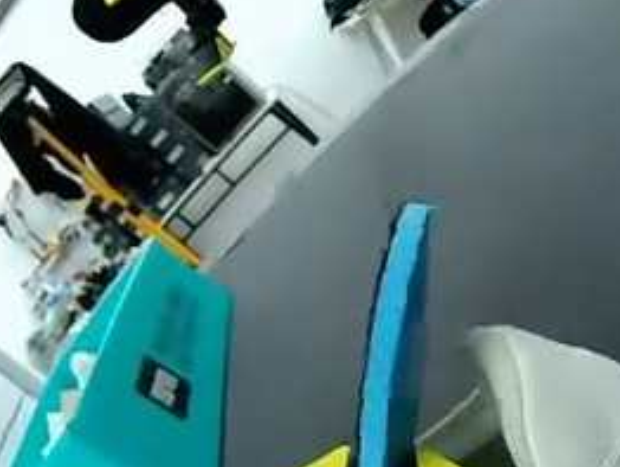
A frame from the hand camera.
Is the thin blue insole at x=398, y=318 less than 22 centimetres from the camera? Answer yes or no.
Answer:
yes
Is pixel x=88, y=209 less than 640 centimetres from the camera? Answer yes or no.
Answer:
yes
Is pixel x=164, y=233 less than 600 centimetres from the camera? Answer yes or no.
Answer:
yes
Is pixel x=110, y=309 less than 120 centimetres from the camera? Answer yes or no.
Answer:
yes
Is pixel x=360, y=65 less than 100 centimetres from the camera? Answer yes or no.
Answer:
no
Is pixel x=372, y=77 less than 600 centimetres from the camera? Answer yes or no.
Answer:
yes
